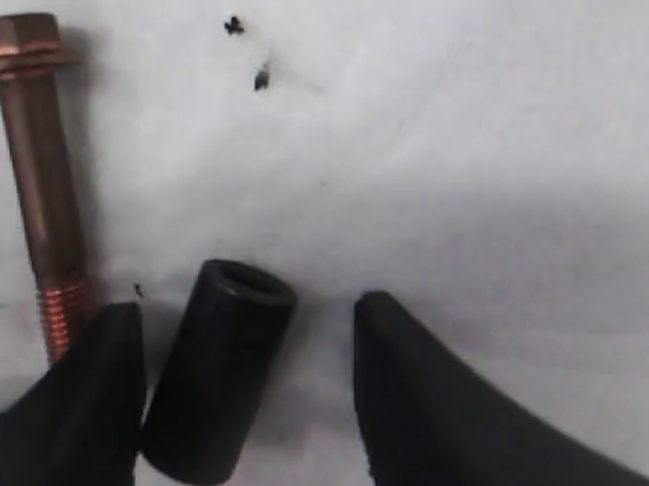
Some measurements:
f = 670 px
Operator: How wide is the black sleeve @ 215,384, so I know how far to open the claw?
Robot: 1.8 centimeters.
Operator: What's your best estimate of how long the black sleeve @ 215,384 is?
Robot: 3.8 centimeters.
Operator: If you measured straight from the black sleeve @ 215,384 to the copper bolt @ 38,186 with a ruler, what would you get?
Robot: 4.6 centimeters.
